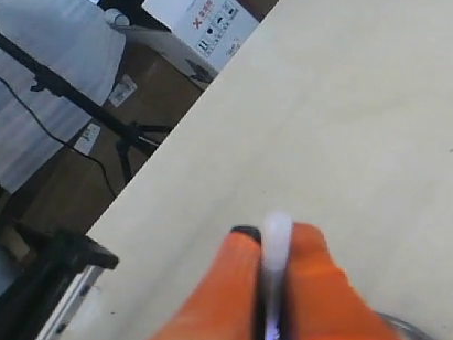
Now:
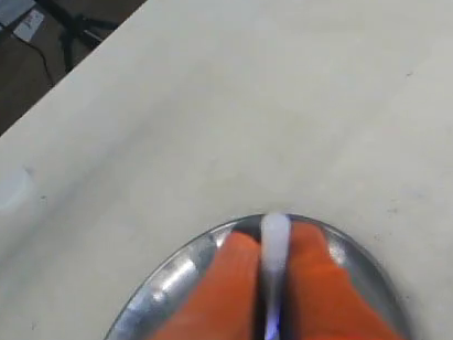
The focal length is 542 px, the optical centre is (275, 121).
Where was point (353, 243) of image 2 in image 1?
[421, 336]
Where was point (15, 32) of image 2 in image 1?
[75, 147]
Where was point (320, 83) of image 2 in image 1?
[365, 167]
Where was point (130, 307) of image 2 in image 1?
out of view
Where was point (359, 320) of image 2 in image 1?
on the gripper
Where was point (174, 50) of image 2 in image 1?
[221, 149]
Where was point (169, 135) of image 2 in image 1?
hidden
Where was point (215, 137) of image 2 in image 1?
hidden
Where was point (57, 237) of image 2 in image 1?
out of view
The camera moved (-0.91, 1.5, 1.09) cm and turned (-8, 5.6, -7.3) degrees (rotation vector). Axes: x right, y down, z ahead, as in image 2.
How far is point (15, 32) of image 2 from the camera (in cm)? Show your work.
Match in image 1: (75, 147)
Lens distortion: small
With the camera's turn undone = (75, 147) rotated by (8, -5.6, 7.3) degrees = (14, 40)
Shift in y = 40 - 32 = 8 px, too small to triangulate
Estimated depth ≈ 135.2 cm
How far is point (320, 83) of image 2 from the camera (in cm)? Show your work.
Match in image 1: (365, 167)
Lens distortion: small
With the camera's turn undone = (365, 167) rotated by (8, -5.6, 7.3) degrees = (309, 99)
Shift in y = 99 - 83 = 16 px
Pixels from centre = 99 - 121 = -22 px
Depth = (focal length * move down - pixels from centre * move ahead) / shift = (542 * 1.5 - (-22) * 1.09) / 16 = (813 - (-23.98)) / 16 = 836.98 / 16 = 52.3 cm
